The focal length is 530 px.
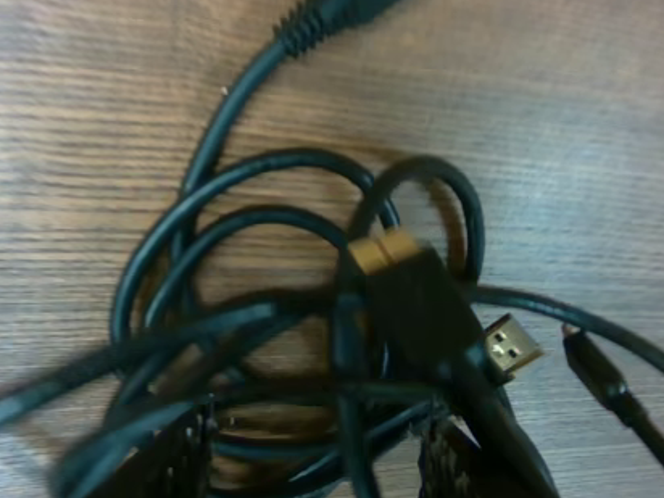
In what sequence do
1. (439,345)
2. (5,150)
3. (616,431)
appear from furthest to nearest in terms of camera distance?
(616,431) → (5,150) → (439,345)

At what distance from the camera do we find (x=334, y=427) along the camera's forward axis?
18.4 centimetres

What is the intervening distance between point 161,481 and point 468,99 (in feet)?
0.454

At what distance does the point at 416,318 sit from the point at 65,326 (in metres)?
0.101

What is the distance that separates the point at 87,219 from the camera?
0.141m

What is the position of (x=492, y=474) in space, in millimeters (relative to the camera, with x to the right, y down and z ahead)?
(22, 31, 71)

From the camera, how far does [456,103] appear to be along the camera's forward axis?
6.42 inches

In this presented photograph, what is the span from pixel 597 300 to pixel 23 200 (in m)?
0.199

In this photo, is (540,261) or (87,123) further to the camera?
(540,261)

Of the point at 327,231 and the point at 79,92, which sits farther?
the point at 327,231

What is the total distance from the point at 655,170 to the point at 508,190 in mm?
62

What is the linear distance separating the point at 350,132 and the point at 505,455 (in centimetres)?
10.5

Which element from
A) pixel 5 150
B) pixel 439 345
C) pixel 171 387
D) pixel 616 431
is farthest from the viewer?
pixel 616 431

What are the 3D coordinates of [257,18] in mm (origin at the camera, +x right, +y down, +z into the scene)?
(-20, -61, 139)

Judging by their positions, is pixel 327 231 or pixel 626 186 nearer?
pixel 327 231

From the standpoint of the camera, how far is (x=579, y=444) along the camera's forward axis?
0.225 metres

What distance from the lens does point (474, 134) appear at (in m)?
0.168

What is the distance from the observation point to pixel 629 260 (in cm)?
20.3

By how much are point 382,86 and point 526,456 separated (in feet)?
0.369

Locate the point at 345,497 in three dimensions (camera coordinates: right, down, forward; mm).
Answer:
(5, 94, 196)

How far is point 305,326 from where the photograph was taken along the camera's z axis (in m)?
0.170

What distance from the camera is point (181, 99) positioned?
0.458ft

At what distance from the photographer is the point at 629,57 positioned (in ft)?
0.579
